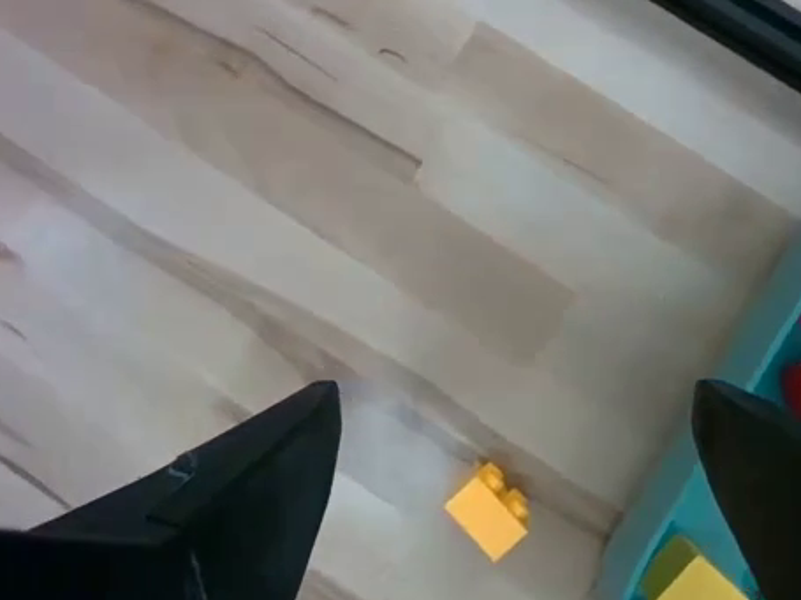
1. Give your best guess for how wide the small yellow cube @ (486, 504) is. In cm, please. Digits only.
3.2
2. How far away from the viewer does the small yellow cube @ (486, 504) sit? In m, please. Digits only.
0.237
